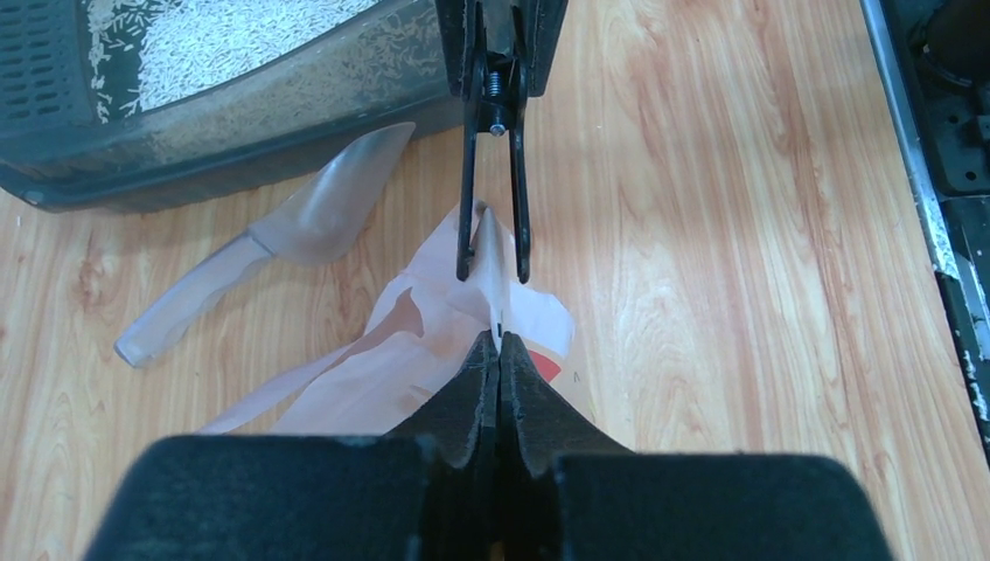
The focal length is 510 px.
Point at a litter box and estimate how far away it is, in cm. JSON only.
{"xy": [245, 134], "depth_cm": 28.4}
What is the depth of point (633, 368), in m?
0.31
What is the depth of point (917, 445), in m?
0.29
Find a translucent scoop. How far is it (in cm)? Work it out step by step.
Location: (304, 234)
Edge pixels: (136, 366), (398, 158)
Apparent size = sqrt((398 - 136)^2 + (366 - 158)^2) = 335 px
Physical size ≈ 20.9 cm
Distance from the camera = focal length * physical size / apparent size = 510 * 20.9 / 335 = 31.8 cm
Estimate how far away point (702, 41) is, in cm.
36.3
